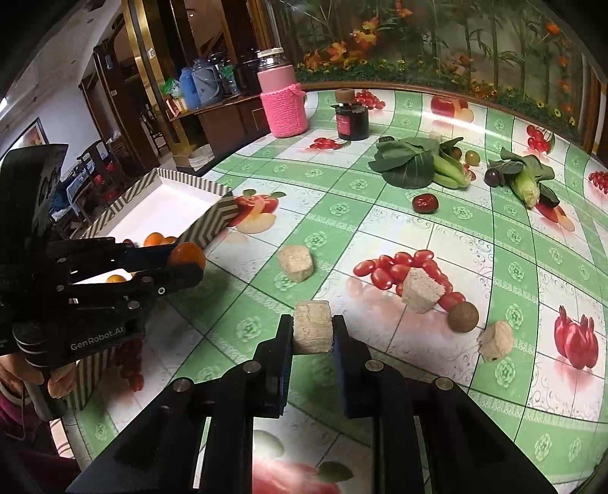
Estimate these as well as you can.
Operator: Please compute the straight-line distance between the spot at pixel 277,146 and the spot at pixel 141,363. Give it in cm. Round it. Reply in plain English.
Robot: approx 40 cm
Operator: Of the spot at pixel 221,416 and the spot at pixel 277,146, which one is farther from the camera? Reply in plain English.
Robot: The spot at pixel 277,146 is the farther one.
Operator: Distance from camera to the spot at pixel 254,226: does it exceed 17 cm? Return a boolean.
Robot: True
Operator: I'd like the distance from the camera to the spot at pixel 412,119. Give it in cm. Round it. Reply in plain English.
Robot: 37 cm, roughly.
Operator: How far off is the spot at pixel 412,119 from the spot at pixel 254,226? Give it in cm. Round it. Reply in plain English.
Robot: Looks like 38 cm.
